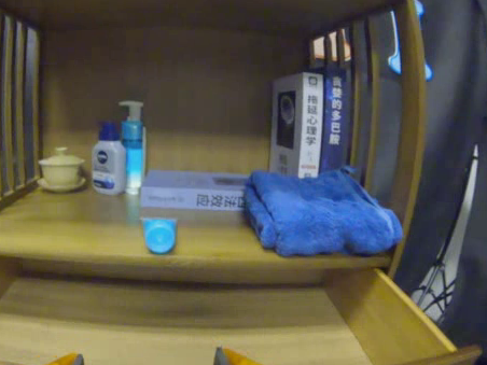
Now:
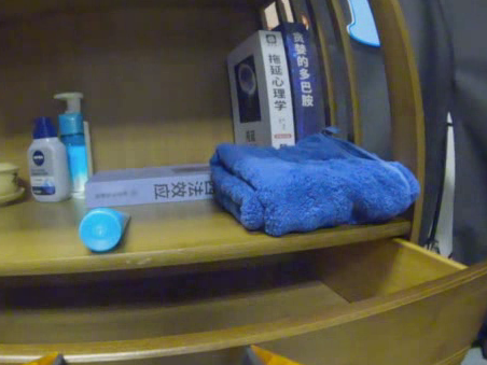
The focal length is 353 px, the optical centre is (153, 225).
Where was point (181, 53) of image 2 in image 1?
[235, 73]
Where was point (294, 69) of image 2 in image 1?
[328, 110]
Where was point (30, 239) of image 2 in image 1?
[92, 232]
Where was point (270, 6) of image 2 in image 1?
[319, 40]
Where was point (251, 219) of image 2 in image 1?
[267, 241]
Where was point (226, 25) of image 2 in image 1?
[277, 52]
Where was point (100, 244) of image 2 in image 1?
[157, 248]
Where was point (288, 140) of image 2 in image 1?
[312, 171]
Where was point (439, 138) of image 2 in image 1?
[461, 170]
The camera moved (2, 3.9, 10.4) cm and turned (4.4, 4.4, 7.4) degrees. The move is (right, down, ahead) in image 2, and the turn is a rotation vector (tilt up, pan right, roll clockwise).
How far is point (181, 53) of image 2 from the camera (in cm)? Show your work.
Same point in image 1: (235, 73)
Lens distortion: too large to triangulate
Depth by eye ≈ 54.9 cm
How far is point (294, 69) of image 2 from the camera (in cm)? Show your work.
Same point in image 1: (328, 110)
Lens distortion: too large to triangulate
Depth by eye ≈ 39.3 cm
